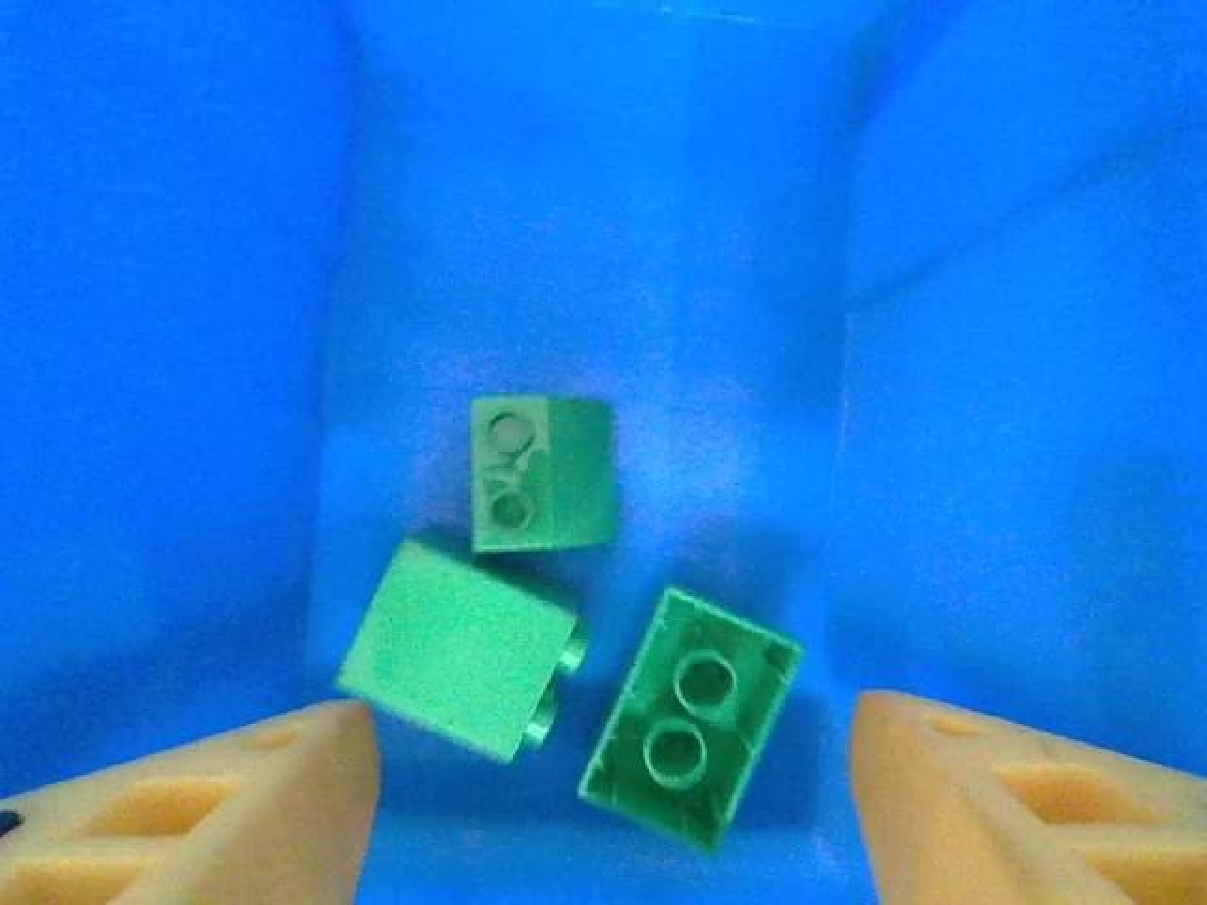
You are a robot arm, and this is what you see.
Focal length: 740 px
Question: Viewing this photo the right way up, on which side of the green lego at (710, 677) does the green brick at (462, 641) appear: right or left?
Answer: left

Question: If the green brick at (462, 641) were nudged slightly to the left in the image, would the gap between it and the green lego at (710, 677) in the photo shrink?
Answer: no

